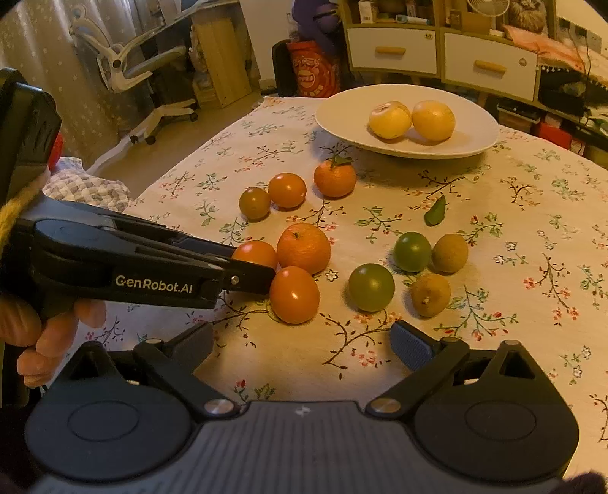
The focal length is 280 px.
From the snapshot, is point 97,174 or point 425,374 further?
point 97,174

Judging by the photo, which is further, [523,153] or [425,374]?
[523,153]

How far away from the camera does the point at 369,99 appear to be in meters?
0.329

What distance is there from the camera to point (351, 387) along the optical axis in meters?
0.144

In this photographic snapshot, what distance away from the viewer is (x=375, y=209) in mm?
234

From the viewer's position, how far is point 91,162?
1.500m

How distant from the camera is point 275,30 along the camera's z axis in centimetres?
124.2

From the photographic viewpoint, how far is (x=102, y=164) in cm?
152.2

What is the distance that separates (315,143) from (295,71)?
116.3 cm

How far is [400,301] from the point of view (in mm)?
173

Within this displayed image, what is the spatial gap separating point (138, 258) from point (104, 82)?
1.877 metres

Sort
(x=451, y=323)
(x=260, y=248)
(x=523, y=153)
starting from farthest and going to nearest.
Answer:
(x=523, y=153)
(x=260, y=248)
(x=451, y=323)

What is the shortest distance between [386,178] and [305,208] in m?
0.087

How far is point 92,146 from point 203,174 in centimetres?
186.3

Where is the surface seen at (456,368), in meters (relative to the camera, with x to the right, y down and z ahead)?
(0.044, 0.031, 0.068)

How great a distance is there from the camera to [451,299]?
6.37 inches

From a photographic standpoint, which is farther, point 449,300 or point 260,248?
point 260,248

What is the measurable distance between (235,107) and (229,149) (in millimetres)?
1440

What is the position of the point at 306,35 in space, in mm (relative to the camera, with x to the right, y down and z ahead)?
(25, -1019, 996)

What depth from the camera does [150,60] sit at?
119.1cm

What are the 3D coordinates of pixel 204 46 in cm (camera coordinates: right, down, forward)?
(-57.5, -125.5, 125.1)

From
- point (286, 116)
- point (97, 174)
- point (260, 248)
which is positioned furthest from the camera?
point (97, 174)

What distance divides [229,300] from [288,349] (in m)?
0.060
